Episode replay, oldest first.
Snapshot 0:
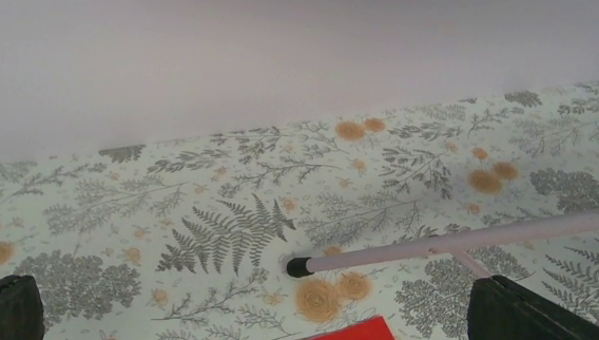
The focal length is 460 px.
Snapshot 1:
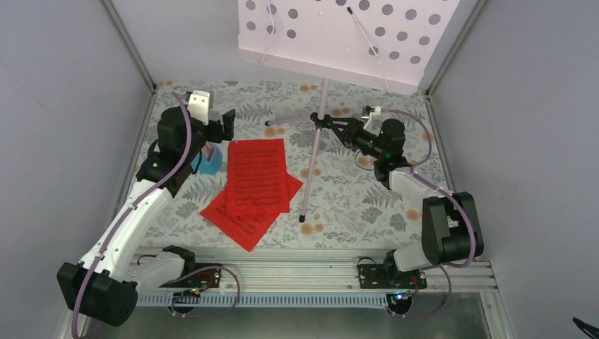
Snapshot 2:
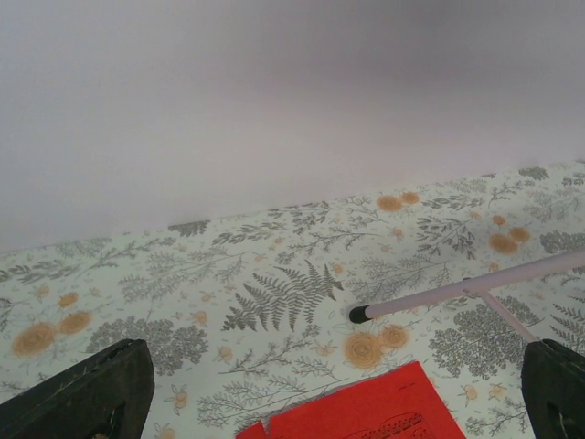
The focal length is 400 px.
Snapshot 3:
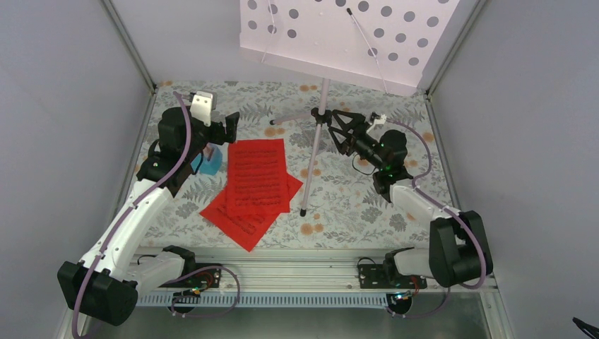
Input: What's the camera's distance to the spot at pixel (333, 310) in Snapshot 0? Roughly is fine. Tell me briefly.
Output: Roughly 45 cm from the viewpoint.
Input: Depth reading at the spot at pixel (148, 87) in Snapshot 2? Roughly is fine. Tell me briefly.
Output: 46 cm from the camera.
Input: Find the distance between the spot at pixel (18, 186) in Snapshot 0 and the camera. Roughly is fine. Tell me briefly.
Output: 51 cm.
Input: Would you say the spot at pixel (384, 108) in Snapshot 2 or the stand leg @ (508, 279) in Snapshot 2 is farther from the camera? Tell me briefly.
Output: The spot at pixel (384, 108) in Snapshot 2, I'd say.
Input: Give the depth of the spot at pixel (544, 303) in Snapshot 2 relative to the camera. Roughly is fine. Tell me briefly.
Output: Close to 48 cm.
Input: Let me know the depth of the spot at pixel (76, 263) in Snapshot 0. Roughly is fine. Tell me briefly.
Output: Depth: 45 cm.
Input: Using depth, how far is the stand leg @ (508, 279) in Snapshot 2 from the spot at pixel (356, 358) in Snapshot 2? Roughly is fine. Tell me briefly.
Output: 19 cm
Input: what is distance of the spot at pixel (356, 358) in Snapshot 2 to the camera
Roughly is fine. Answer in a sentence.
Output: It's about 43 cm away.
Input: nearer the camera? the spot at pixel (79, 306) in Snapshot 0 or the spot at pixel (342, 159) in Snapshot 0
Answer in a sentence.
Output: It's the spot at pixel (79, 306) in Snapshot 0.
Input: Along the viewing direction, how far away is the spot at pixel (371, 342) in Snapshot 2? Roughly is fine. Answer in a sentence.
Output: That's 45 cm.
